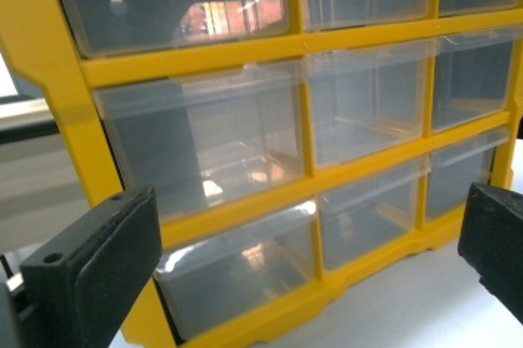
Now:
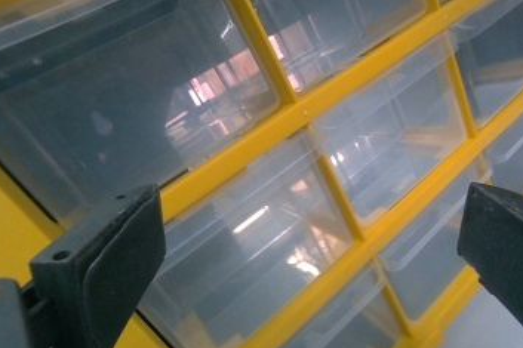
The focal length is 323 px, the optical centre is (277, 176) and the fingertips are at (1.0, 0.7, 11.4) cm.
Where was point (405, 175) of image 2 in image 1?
[361, 143]
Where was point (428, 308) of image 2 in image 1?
[343, 265]
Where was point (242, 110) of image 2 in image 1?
[249, 32]
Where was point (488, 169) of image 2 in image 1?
[428, 167]
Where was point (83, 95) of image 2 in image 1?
out of view
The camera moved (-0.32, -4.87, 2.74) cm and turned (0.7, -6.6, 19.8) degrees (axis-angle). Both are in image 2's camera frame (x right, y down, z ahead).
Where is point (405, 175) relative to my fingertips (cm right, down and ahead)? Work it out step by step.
Match in image 1: (361, 143)
Lens distortion: small
With the camera's turn undone = (361, 143) rotated by (-0.7, 6.6, -19.8) degrees = (385, 112)
Disparity in y = 112 - 175 = -63 px
Pixels from centre = 112 - 176 = -64 px
Depth = (focal length * move down - pixels from centre * move ahead) / disparity = (323 * (-4.87) - (-64) * 2.74) / (-63) = (-1573.01 - (-175.36)) / (-63) = -1397.65 / (-63) = 22.2 cm
Right of the camera = (x - centre x) * depth / focal length = (405 - 277) * 22.2 / 323 = 8.8 cm
Down from the camera = (y - centre y) * depth / focal length = (175 - 176) * 22.2 / 323 = -0.1 cm
From the fingertips = (right, down, depth) - fingertips = (8.8, -0.1, 22.2) - (1.0, 0.7, 11.4) = (7.8, -0.8, 10.8) cm
Between the fingers? no
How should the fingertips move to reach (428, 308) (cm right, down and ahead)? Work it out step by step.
Match in image 1: (343, 265)
Lens distortion: small
With the camera's turn undone = (343, 265) rotated by (-0.7, 6.6, -19.8) degrees = (411, 237)
Disparity in y = 237 - 308 = -71 px
Pixels from centre = 237 - 176 = 61 px
Depth = (focal length * move down - pixels from centre * move ahead) / disparity = (323 * (-4.87) - 61 * 2.74) / (-71) = (-1573.01 - 167.14) / (-71) = -1740.15 / (-71) = 24.5 cm
Right of the camera: about 11.6 cm
Down from the camera: about 10.2 cm
From the fingertips = (right, down, depth) - fingertips = (11.6, 10.2, 24.5) - (1.0, 0.7, 11.4) = (10.6, 9.5, 13.1) cm
Between the fingers? no
